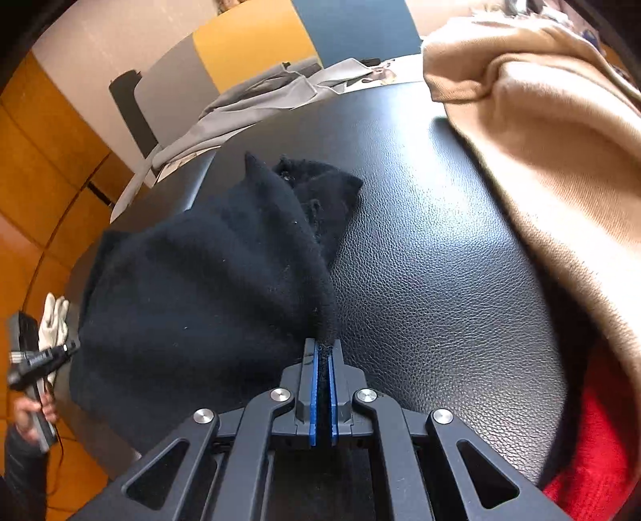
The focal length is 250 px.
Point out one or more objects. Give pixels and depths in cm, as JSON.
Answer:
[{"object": "grey garment", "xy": [256, 104], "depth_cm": 60.2}]

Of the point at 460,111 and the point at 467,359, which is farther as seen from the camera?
the point at 460,111

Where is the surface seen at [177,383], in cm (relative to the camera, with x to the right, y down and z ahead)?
(-9.5, 6.8, 13.2)

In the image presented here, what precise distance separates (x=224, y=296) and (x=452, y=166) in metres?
0.21

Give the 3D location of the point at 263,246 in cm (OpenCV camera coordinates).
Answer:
(-3.7, -2.1, 15.4)

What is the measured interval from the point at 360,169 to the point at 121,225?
22.30 inches

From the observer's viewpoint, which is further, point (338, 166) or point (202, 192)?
point (202, 192)

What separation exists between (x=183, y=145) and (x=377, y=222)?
2.732 feet

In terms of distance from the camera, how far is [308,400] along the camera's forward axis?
0.07 m

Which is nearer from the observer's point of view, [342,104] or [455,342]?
[455,342]

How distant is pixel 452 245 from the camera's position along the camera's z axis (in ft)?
0.47

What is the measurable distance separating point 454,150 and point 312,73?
71.6 cm

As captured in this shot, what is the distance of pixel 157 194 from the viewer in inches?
15.78

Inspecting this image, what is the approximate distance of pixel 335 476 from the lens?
0.10 meters

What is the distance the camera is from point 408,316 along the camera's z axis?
0.13 metres

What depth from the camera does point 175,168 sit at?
652 millimetres

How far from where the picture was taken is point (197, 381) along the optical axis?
13.2cm

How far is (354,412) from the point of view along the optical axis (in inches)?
2.90
